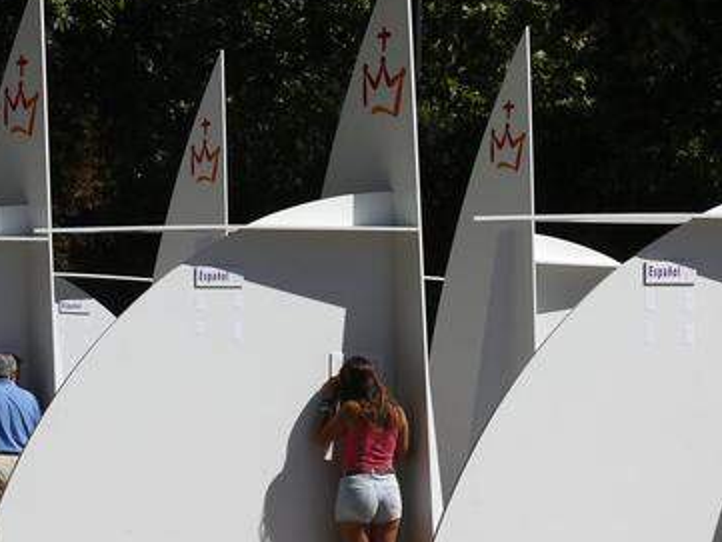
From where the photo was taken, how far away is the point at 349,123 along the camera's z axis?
17.2 metres

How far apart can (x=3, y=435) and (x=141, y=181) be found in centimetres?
2313

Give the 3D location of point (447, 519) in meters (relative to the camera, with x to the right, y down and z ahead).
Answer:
(0.43, 1.25, 13.56)

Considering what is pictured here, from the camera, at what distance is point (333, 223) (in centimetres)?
1666

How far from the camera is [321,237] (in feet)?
55.3

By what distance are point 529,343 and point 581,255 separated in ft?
7.27

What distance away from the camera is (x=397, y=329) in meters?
17.0

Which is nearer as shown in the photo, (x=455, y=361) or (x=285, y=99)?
(x=455, y=361)

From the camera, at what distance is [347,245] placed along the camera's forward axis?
16.9m

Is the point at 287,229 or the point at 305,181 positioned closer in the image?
the point at 287,229

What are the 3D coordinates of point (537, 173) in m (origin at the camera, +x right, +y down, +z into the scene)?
(2.37, -1.32, 36.13)

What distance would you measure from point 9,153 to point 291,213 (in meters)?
3.47

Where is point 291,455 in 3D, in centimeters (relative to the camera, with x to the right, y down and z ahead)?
(-44, 114, 1672)

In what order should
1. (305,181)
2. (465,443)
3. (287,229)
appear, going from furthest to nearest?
1. (305,181)
2. (465,443)
3. (287,229)

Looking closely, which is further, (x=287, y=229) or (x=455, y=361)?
(x=455, y=361)

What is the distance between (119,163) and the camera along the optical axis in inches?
1632

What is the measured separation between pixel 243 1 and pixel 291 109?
5.70ft

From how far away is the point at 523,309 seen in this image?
732 inches

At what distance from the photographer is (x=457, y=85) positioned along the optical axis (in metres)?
38.0

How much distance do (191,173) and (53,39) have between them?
52.8ft

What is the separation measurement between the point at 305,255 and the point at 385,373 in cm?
91

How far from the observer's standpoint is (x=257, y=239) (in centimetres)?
1676

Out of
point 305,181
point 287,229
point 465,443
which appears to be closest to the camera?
point 287,229
